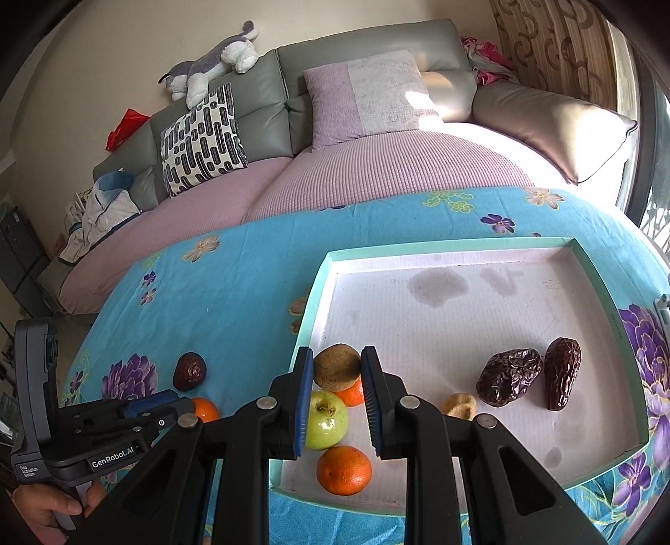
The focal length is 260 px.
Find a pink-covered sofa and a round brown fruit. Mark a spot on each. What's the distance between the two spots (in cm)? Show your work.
Pink-covered sofa: at (377, 167), depth: about 48.0 cm
Round brown fruit: at (337, 367), depth: about 12.1 cm
Offset in the image plane: about 29.9 cm
Depth offset = 48.0 - 12.1 = 35.9 cm
Distance = sqrt(offset in the image plane^2 + depth offset^2) = sqrt(29.9^2 + 35.9^2) = 46.7 cm
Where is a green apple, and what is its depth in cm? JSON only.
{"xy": [327, 419], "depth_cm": 14.0}
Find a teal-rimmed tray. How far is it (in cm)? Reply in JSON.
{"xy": [322, 285], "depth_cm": 25.5}
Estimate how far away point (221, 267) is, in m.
0.38
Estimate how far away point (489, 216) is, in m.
0.29
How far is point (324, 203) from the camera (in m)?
0.47
